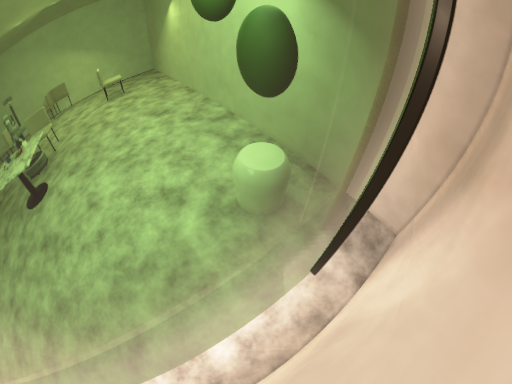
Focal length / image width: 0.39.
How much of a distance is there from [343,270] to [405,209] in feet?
2.598

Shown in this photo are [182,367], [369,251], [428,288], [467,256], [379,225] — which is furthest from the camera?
[379,225]

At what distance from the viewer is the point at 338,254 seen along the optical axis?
155.6 cm

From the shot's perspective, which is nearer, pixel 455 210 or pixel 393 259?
pixel 455 210

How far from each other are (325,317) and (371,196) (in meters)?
1.088

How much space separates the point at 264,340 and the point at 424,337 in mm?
1154

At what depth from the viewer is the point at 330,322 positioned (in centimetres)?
117.8

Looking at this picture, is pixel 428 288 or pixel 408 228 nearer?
pixel 428 288

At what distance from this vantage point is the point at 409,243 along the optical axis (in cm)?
101.4

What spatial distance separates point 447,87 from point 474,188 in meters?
0.787

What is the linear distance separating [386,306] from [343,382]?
0.393 metres

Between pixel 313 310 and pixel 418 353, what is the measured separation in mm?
1160

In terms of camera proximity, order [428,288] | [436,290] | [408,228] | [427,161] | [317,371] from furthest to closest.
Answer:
[408,228] > [427,161] > [317,371] > [428,288] > [436,290]

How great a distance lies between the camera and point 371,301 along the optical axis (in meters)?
0.840

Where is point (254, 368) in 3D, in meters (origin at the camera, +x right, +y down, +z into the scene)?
(-0.010, 1.177, 0.986)

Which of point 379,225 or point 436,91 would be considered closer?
point 436,91

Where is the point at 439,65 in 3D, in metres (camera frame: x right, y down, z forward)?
(0.416, -0.287, 0.255)

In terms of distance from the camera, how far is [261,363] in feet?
3.316

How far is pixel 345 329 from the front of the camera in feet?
2.609

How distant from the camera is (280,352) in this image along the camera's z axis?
106.3 centimetres

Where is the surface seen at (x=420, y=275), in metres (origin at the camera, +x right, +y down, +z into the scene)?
(0.625, 0.317, 0.541)

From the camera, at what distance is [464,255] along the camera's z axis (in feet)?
1.079

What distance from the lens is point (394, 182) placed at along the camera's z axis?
1.465m
